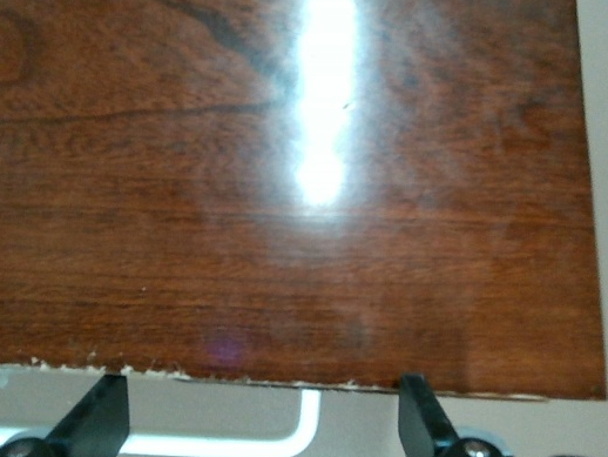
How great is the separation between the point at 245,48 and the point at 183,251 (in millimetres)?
75

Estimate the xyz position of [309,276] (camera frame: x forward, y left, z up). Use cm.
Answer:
(14.9, -0.2, -1.6)

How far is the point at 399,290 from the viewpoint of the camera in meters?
0.15

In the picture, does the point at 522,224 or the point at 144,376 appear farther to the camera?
the point at 522,224

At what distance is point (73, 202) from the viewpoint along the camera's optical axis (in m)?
0.14

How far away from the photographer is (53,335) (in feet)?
0.45

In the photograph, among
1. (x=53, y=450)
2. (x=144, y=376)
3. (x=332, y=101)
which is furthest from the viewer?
(x=332, y=101)

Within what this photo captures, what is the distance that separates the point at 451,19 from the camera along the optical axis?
0.17 meters

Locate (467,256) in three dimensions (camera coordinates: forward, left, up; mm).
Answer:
(157, -56, -10)

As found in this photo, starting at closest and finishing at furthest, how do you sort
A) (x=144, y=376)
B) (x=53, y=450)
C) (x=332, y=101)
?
(x=53, y=450)
(x=144, y=376)
(x=332, y=101)

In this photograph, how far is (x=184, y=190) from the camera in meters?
0.15

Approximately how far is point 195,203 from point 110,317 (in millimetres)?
44

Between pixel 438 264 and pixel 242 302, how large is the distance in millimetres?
67

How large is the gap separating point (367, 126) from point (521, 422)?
0.31 meters

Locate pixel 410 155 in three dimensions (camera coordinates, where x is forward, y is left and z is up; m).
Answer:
(0.161, -0.037, 0.026)

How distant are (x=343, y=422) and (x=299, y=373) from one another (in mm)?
231

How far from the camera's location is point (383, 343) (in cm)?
14.8

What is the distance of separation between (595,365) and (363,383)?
0.08 metres

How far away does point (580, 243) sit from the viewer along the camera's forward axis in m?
0.16

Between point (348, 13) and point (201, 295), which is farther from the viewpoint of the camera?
point (348, 13)

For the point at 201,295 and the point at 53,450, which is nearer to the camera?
the point at 53,450

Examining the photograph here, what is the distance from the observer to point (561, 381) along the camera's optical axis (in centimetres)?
15.3

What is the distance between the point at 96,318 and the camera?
14.0 centimetres
